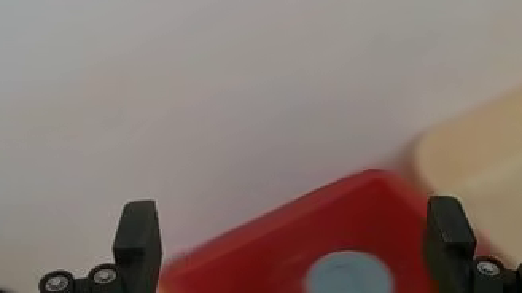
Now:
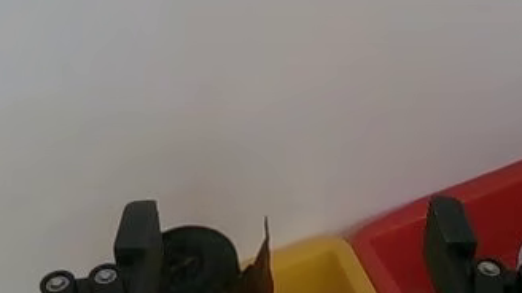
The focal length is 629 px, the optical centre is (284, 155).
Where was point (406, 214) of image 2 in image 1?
[206, 251]
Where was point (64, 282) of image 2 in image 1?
on the gripper
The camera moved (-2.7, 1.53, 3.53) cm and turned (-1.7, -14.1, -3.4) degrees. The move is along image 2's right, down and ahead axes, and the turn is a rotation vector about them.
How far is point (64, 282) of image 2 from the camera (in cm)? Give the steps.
Match in image 1: it moves with the camera, so can't triangulate
Estimated depth ≈ 15.1 cm
